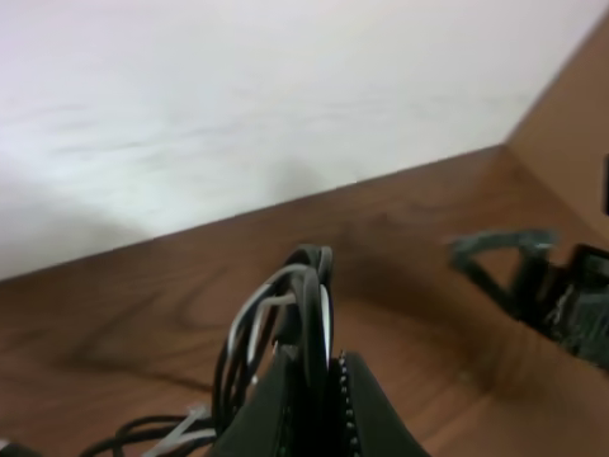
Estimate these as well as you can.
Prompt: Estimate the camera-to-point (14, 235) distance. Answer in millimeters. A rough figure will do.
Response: ~362 millimetres

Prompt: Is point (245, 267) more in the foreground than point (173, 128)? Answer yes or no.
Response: no

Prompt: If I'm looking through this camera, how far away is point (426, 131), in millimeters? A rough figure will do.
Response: ~658 millimetres

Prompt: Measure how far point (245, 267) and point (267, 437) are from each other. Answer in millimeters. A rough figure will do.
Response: ~430 millimetres

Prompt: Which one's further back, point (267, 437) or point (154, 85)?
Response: point (154, 85)

